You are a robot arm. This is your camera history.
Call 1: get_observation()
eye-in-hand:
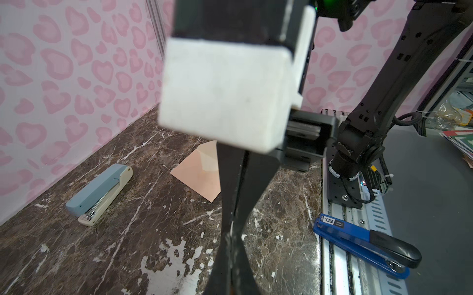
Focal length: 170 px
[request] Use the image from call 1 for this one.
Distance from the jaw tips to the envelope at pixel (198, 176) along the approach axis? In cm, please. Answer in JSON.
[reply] {"result_cm": 32.5}
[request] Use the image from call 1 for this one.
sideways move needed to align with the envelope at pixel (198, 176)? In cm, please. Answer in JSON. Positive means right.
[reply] {"right_cm": -8.5}
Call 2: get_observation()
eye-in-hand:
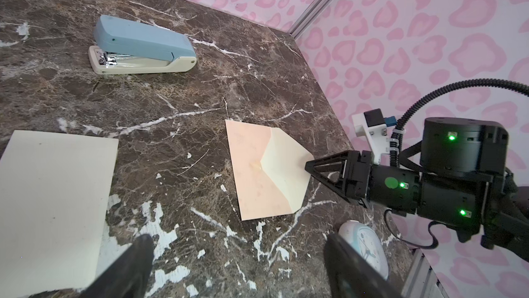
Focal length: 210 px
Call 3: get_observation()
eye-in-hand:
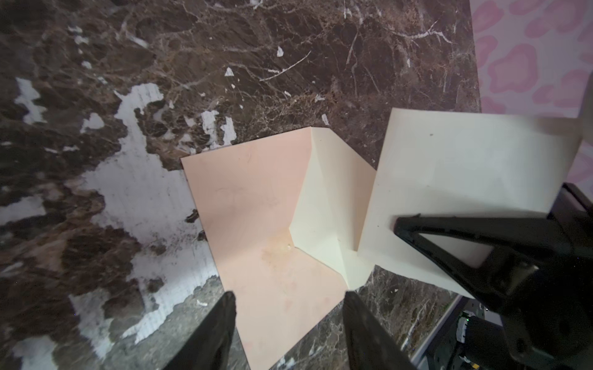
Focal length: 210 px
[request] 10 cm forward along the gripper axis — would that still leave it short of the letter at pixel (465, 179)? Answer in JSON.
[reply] {"result": false}
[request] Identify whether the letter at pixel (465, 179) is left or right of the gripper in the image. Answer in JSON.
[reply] {"result": "right"}
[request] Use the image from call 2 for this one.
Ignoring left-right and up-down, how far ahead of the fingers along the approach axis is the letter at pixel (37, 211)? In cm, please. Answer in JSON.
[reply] {"result_cm": 8.0}
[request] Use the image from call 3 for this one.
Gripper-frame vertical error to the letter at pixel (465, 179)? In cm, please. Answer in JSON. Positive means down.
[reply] {"down_cm": -3.3}
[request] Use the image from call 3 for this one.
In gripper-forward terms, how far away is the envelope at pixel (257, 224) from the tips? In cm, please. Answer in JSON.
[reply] {"result_cm": 6.9}
